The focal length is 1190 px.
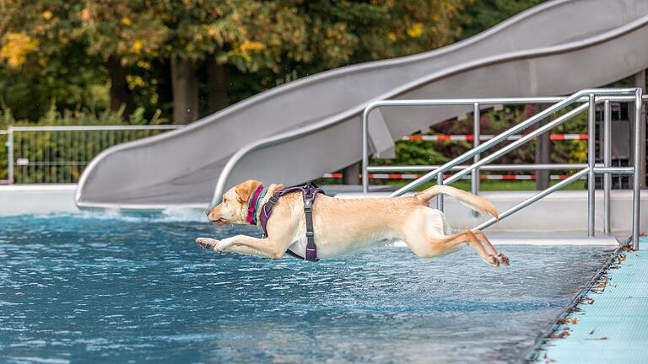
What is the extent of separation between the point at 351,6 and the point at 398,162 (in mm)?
5926

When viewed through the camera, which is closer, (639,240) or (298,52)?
(639,240)

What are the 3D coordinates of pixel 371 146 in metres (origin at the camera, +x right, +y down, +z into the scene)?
(0.68, -0.51, 17.06)

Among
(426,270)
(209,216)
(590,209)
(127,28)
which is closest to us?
(209,216)

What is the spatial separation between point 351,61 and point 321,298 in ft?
78.0

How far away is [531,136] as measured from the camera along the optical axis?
1342 cm

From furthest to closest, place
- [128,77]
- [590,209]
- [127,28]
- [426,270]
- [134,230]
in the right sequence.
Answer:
1. [128,77]
2. [127,28]
3. [134,230]
4. [590,209]
5. [426,270]

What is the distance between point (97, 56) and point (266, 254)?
2599cm

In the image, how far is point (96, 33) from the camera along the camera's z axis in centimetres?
2800

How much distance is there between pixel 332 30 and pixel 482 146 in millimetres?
17351

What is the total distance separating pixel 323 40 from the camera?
99.5 feet

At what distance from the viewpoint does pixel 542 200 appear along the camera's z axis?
50.2ft

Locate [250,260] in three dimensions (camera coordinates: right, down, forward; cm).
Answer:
(-80, 85, 1286)

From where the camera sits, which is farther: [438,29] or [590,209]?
[438,29]

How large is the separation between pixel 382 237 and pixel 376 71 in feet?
37.9

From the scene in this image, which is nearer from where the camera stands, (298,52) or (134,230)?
(134,230)

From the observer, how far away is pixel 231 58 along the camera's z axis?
97.7 feet

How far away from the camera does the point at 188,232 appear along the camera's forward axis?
53.0 feet

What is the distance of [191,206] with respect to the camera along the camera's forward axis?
18016 mm

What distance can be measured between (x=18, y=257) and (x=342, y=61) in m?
19.3

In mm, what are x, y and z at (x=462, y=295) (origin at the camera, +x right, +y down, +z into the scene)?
(1140, 932, 9797)

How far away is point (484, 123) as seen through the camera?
2781cm

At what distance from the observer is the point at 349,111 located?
1742 cm
